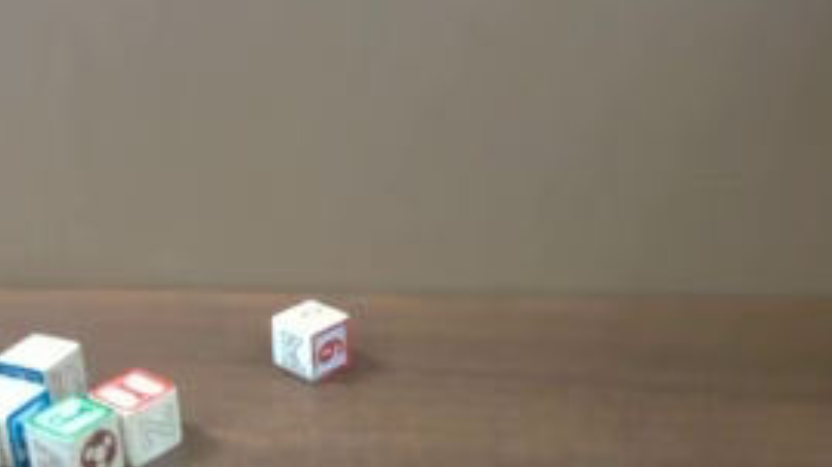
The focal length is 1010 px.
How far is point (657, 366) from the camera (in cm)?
54.8
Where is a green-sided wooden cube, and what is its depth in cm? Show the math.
Position in the image: (72, 428)
Endpoints: (32, 453), (117, 438)
Size in the image = √((117 - 32)² + (453 - 438)²) = 86 px
Physical size ≈ 3.6 cm
Depth = focal length × physical size / size in the image = 1010 × 3.6 / 86 = 42.3 cm
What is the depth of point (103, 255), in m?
0.636
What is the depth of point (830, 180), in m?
0.610
